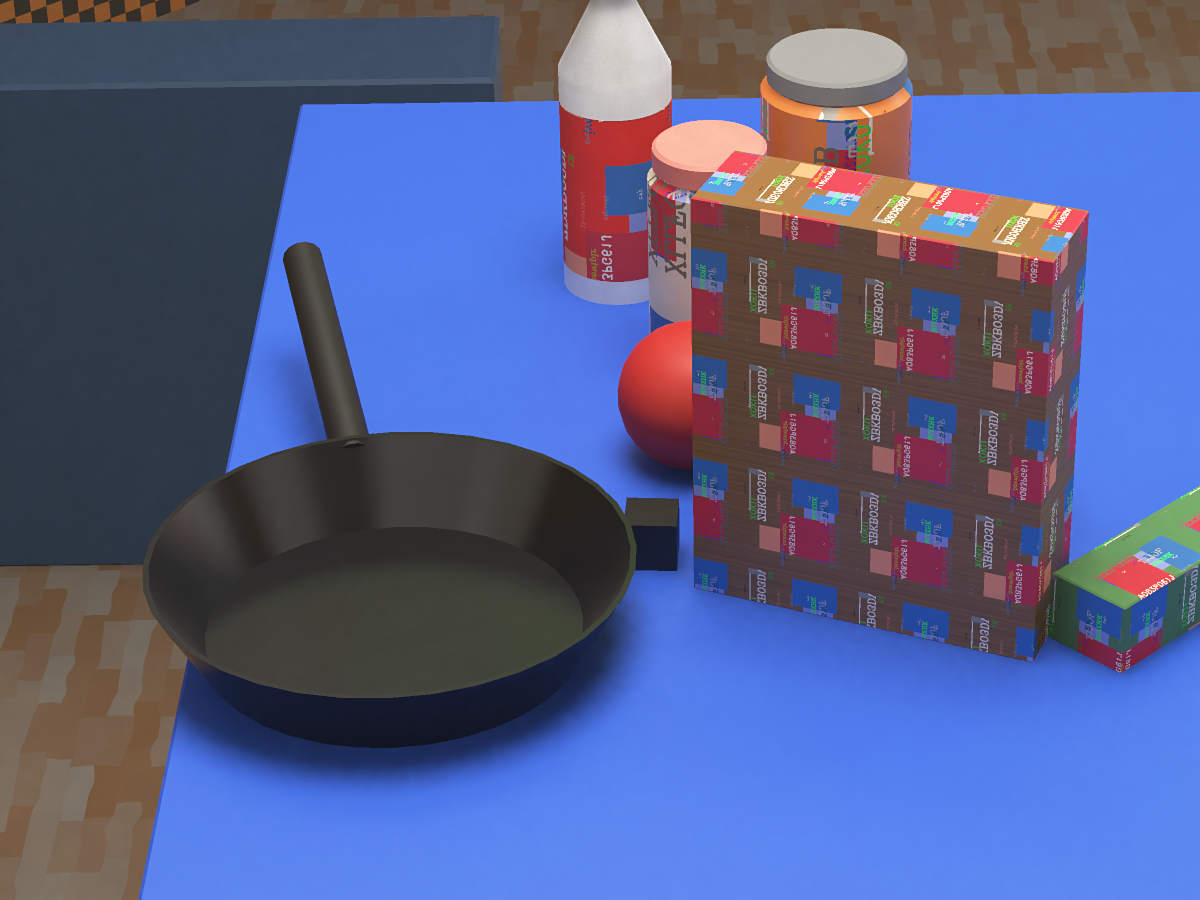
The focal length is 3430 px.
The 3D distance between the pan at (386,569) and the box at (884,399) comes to 28cm.
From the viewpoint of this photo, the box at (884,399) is 162cm away.
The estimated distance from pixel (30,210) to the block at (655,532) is 153cm.
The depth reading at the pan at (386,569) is 173cm.
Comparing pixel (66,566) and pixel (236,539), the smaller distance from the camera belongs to pixel (236,539).
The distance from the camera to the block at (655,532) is 172cm.
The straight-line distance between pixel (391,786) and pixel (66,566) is 180cm.
